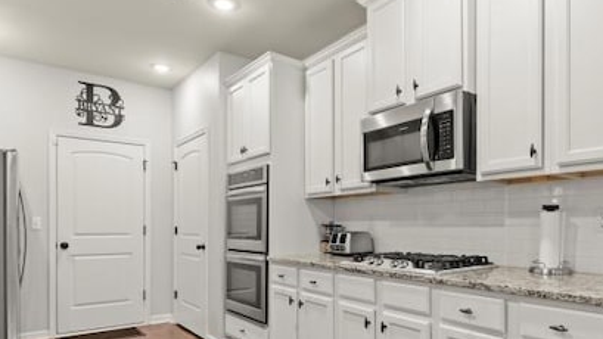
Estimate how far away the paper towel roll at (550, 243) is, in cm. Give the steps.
Edges: (543, 204), (553, 276)
Real span: about 35.4 cm
Span in the image = sqrt((553 - 543)^2 + (276 - 204)^2) = 73 px
Focal length: about 440 px
Depth = focal length * real span / span in the image = 440 * 35.4 / 73 = 213.4 cm
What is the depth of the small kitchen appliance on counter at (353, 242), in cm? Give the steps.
Edges: (326, 243), (374, 243)
Real span: about 35.9 cm
Span in the image = 374 - 326 = 48 px
Depth = focal length * real span / span in the image = 440 * 35.9 / 48 = 329.1 cm
